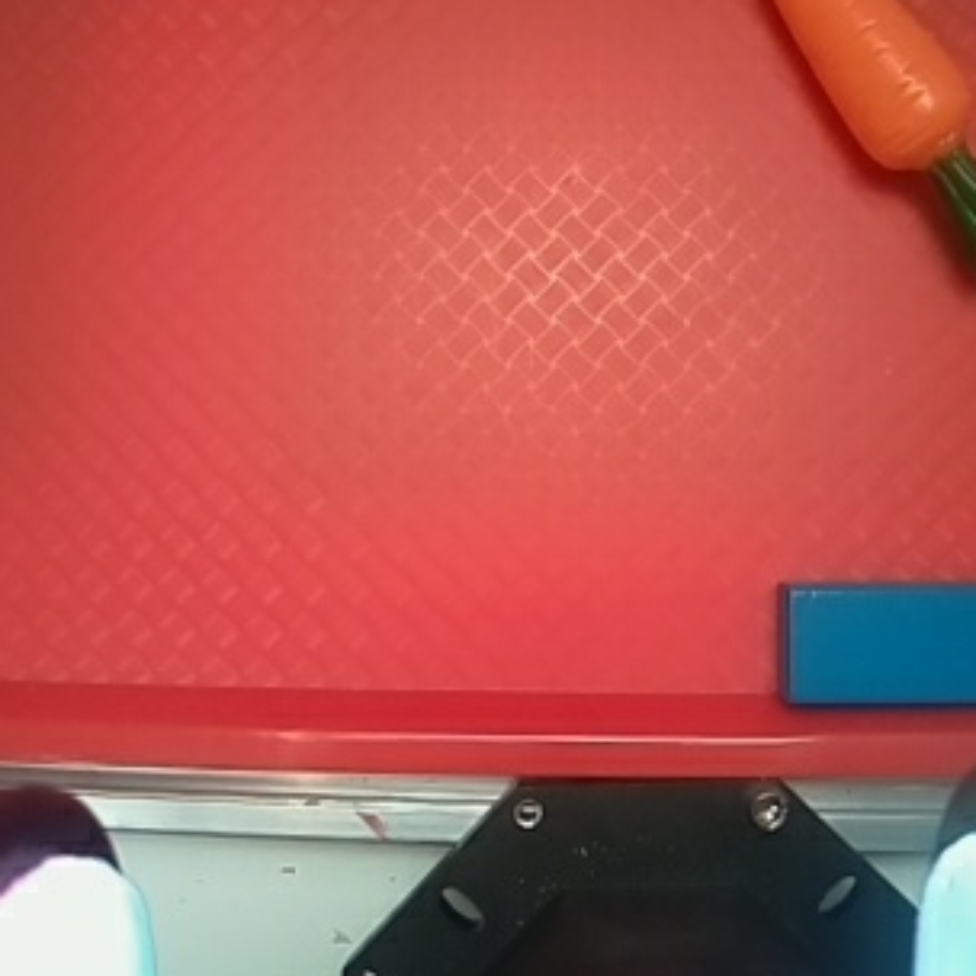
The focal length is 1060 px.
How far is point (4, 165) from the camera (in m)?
0.294
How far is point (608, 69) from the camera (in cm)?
29.0
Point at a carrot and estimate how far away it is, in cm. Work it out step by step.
Pixel: (897, 88)
Edges: (828, 95), (920, 26)
Size in the image = √((920 − 828)² + (95 − 26)²) = 115 px
Real size ≈ 2.8 cm
Distance = focal length × real size ÷ size in the image = 1060 × 2.8 ÷ 115 = 25.8 cm
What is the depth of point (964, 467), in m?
0.282
